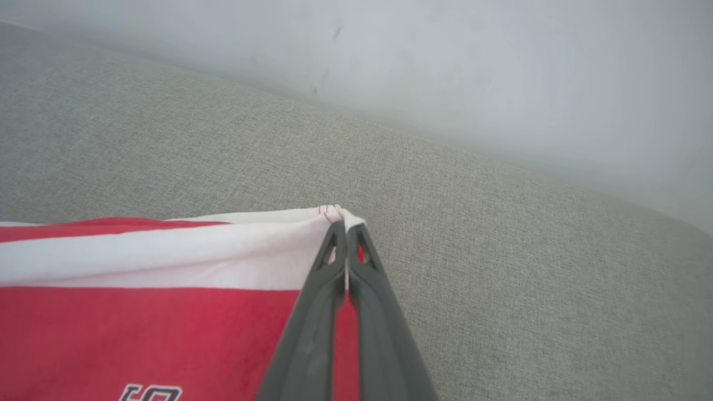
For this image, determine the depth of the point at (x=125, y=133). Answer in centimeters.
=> 21.3cm, roughly.
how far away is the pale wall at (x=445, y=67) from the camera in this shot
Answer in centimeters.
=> Around 32.1cm.
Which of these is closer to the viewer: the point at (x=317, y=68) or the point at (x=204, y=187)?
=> The point at (x=204, y=187) is the nearer one.
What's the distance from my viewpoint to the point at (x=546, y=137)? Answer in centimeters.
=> Depth: 35.2cm.
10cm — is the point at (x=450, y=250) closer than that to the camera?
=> no
